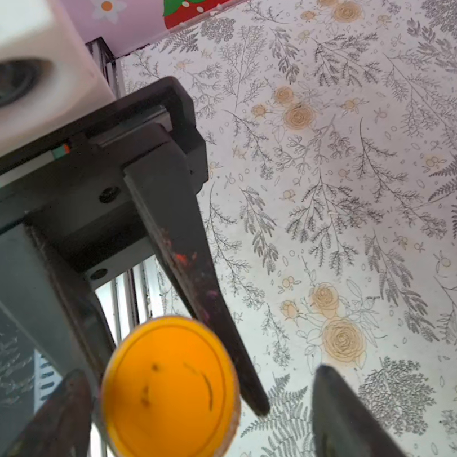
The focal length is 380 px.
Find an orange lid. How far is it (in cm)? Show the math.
Position in the image: (169, 393)
Edges: (104, 415), (237, 381)
Apparent size = √((237 - 104)² + (415 - 381)²) = 137 px
True size ≈ 3.0 cm
Distance from the camera = focal length × true size / apparent size = 380 × 3.0 / 137 = 8.3 cm
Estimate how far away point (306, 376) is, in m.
0.374
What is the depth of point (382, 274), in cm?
39.3
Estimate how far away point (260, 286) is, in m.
0.426
